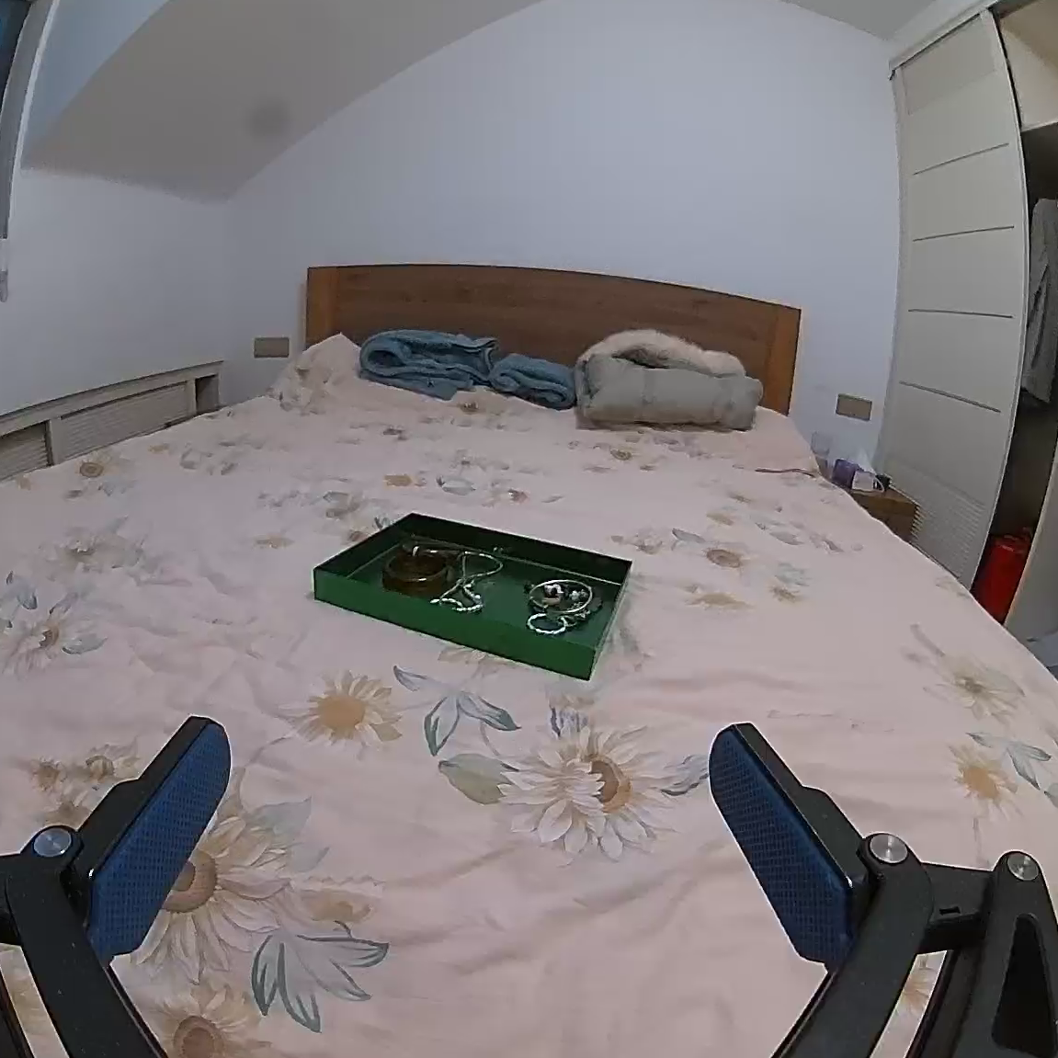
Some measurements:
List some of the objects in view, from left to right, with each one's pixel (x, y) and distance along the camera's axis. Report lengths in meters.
1. green tray: [350, 579], 0.564 m
2. brown wooden bracelet: [409, 572], 0.655 m
3. blue blanket: [439, 365], 1.680 m
4. silver necklace: [463, 597], 0.617 m
5. blue blanket: [541, 381], 1.664 m
6. gray folded blanket: [650, 377], 1.485 m
7. wooden nightstand: [892, 507], 1.542 m

